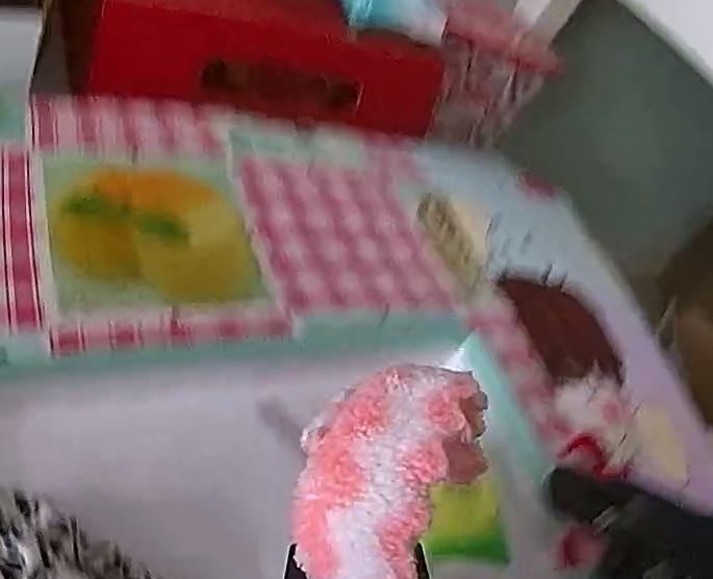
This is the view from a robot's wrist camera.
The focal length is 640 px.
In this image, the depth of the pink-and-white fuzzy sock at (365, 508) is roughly 10.0 cm.
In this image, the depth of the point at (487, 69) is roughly 68.1 cm.
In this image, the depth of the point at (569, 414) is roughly 38.3 cm.
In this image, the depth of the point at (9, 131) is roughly 32.1 cm.
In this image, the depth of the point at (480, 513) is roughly 26.6 cm.
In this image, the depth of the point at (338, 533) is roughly 9.8 cm.
